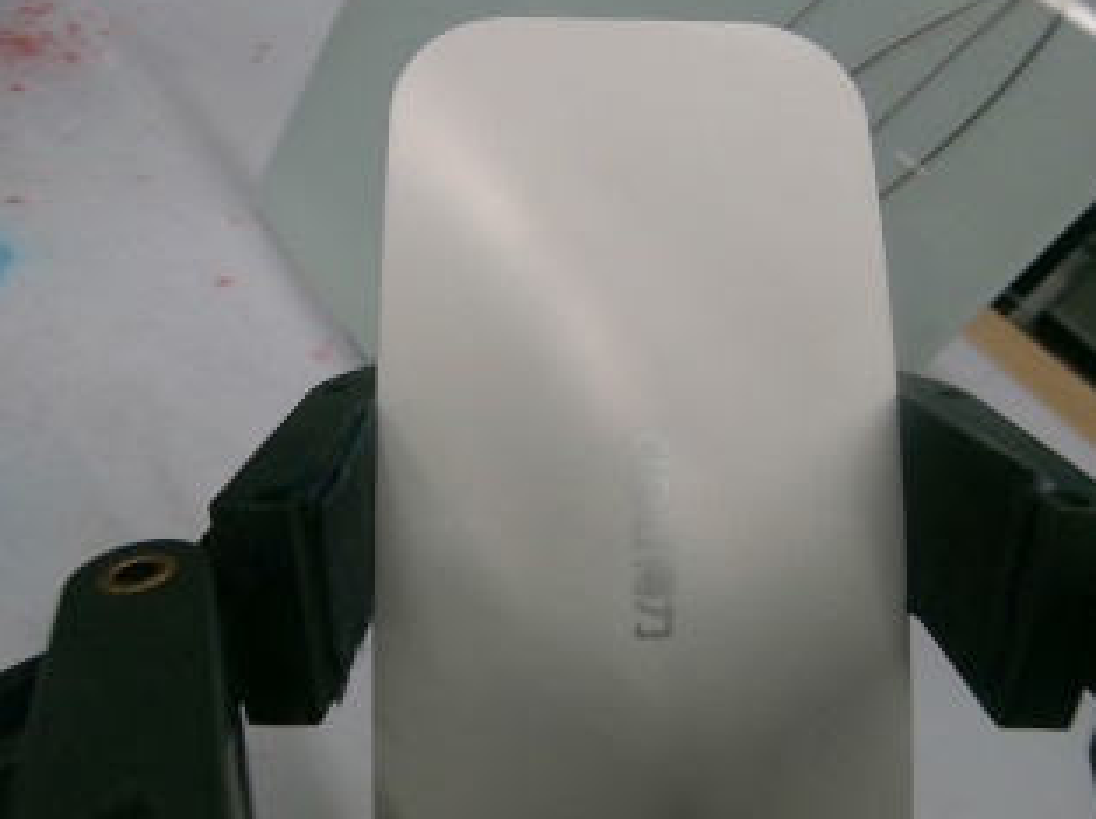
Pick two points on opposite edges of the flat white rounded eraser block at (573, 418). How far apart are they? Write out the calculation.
Actual size ≈ 6.1 cm
Endpoints: (379, 418), (898, 418)
Size in pixels = 898 - 379 = 519 px
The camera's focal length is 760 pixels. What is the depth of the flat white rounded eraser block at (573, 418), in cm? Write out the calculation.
Distance = focal length × actual size / size in pixels = 760 × 6.1 / 519 = 8.9 cm
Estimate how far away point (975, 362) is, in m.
0.388
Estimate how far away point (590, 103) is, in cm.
9.3
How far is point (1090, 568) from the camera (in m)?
0.069
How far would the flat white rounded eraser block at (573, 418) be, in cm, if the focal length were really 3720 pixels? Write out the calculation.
Distance = focal length × actual size / size in pixels = 3720 × 6.1 / 519 = 43.7 cm
